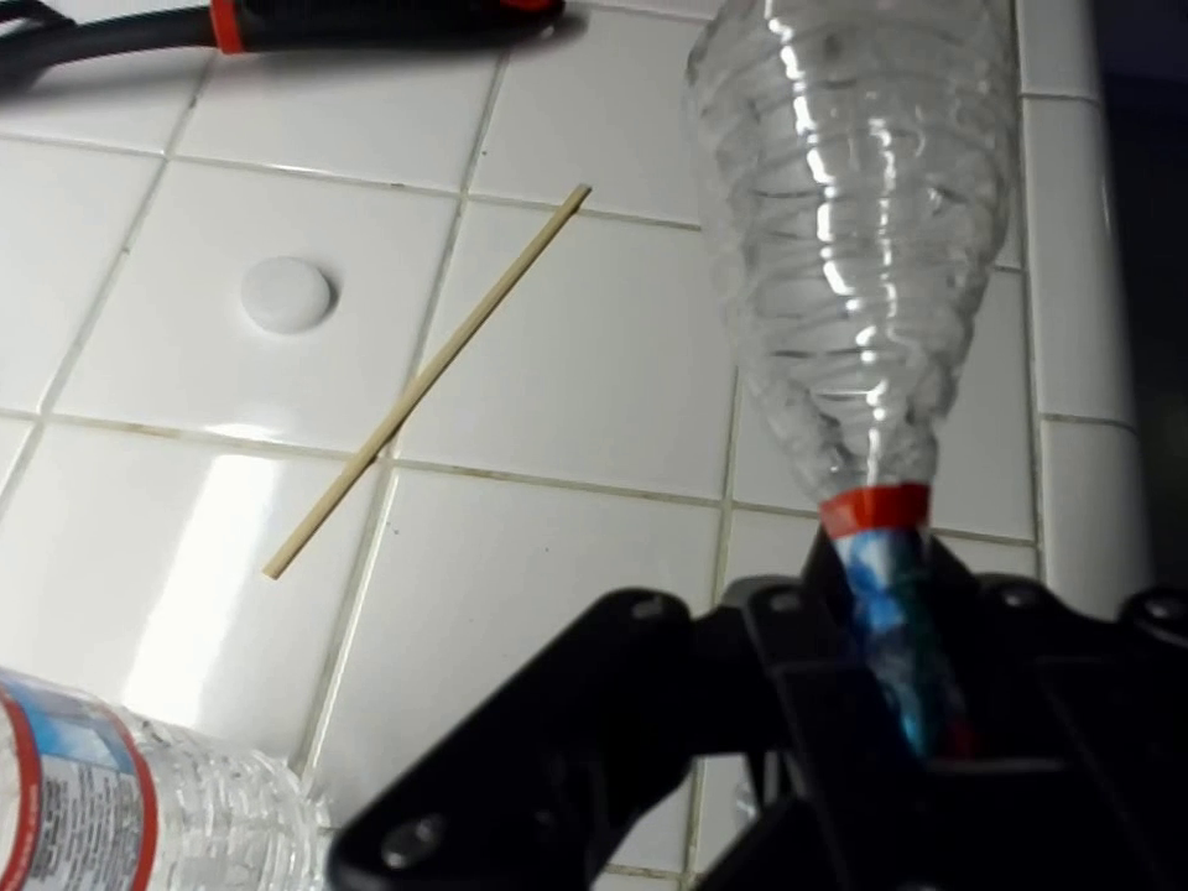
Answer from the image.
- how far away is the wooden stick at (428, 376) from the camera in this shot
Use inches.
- About 12.5 inches.
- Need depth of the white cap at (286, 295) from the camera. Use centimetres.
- About 33.1 centimetres.
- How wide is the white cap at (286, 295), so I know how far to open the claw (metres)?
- About 0.034 metres.
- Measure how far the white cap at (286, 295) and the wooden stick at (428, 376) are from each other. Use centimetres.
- About 6.5 centimetres.
